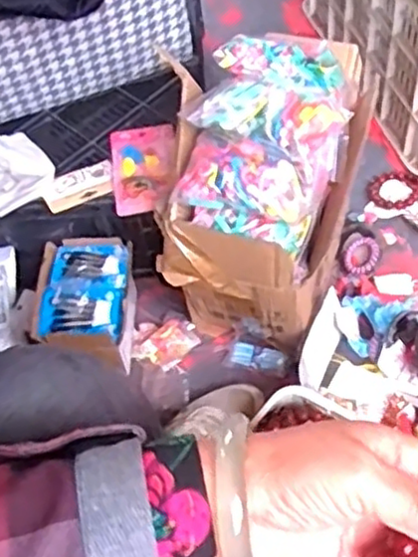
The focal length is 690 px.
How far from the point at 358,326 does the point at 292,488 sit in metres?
0.62

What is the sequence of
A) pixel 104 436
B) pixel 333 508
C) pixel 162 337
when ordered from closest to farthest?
1. pixel 333 508
2. pixel 104 436
3. pixel 162 337

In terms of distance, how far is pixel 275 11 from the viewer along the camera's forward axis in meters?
1.35

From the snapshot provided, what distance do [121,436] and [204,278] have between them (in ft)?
1.41

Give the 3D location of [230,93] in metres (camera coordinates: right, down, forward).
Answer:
(0.023, -0.193, 0.711)

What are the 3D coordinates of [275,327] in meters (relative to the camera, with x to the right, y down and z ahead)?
(0.082, 0.060, 0.847)

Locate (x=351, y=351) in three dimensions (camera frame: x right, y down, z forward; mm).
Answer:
(187, 95, 896)

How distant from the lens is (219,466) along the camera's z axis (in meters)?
0.33

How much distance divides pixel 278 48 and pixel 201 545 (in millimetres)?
581

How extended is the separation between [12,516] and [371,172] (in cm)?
90.1

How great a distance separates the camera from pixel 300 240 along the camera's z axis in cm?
72.7

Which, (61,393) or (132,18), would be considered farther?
(132,18)

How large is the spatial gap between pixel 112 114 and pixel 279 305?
1.244ft

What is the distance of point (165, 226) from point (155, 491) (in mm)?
454

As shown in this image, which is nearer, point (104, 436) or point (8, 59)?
point (104, 436)

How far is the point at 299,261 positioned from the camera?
732mm

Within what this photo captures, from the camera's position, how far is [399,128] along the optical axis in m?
1.09

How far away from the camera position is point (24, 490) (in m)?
0.32

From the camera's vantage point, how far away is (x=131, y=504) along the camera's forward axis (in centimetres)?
30.9

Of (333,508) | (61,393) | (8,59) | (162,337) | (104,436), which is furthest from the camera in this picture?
(162,337)

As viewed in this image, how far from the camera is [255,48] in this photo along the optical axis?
0.74 m

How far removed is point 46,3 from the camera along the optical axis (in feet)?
2.37
